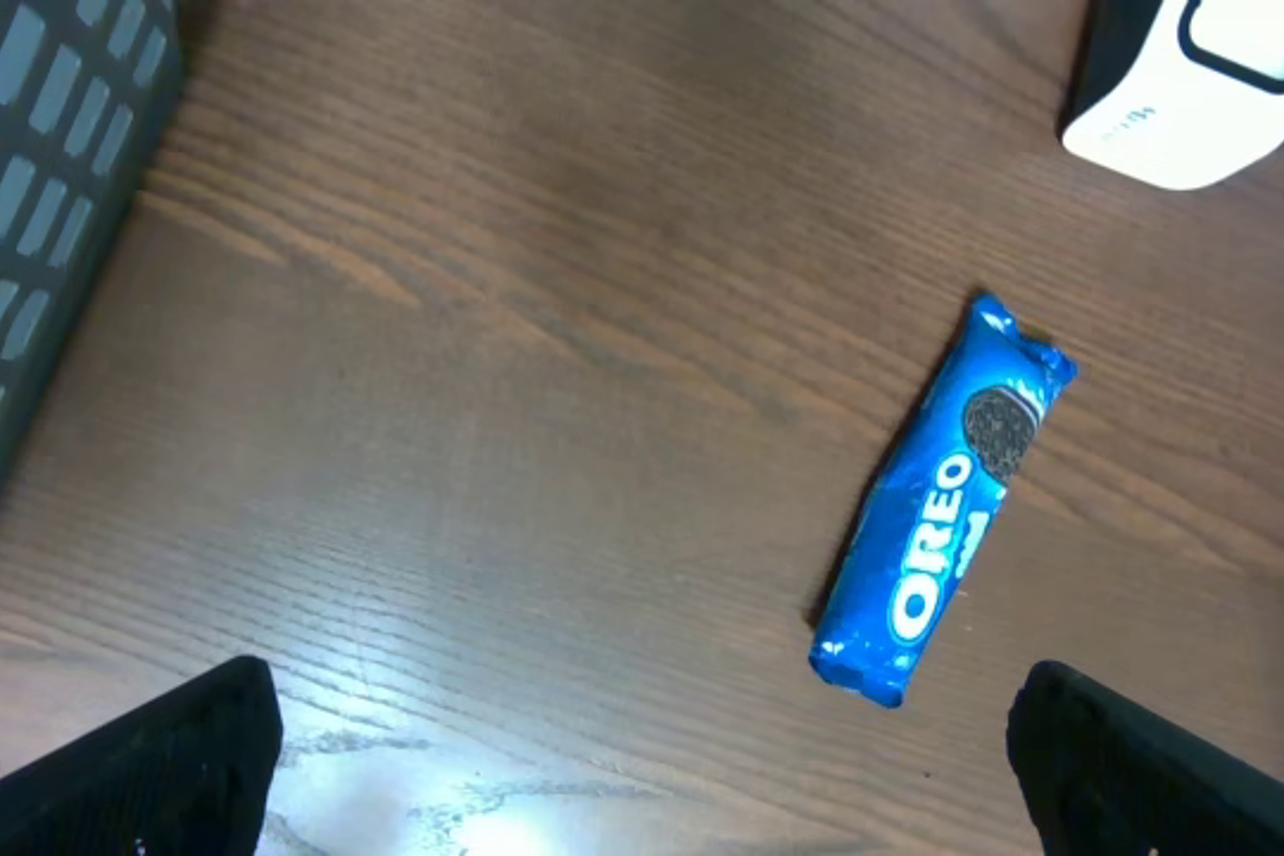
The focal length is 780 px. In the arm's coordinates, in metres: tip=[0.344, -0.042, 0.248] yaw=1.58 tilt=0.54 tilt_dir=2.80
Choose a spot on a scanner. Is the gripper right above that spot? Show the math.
Scanner: pixel (1206, 84)
Spot straight below the gripper: (525, 530)
Gap right in the image ≈ 0.296 m
Gap up in the image ≈ 0.201 m
Image right, in the arm's axes = (cos(yaw), sin(yaw)) = (cos(1.58), sin(1.58)) = (-0.009, 1.000)
Image up, in the arm's axes = (-sin(yaw), cos(yaw)) = (-1.000, -0.009)
Move = gap right × image right + gap up × image up = 0.296 × (-0.009, 1.000) + 0.201 × (-1.000, -0.009) = (-0.204, 0.294) m
Target = tip + move = (0.344, -0.042) + (-0.204, 0.294) = (0.140, 0.252) m
Length of the move = √((-0.204)² + 0.294²) = 0.358 m
Lined up (within 0.02 m)? 0.358 ≥ 0.02, so no
